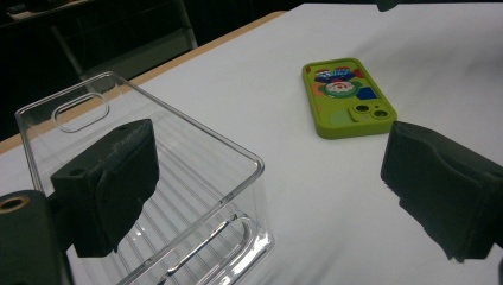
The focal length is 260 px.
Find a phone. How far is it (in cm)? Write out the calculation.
Location: (354, 112)
Edges: (310, 103), (381, 93)
Apparent span = sqrt((381 - 310)^2 + (103 - 93)^2) = 72 px
Real span: about 7.7 cm
Distance from the camera = focal length * real span / apparent span = 260 * 7.7 / 72 = 27.8 cm
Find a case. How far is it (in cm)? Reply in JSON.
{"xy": [198, 239], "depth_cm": 12.0}
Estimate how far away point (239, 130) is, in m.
0.289
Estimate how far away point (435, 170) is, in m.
0.070
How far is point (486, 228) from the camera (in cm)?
6.1
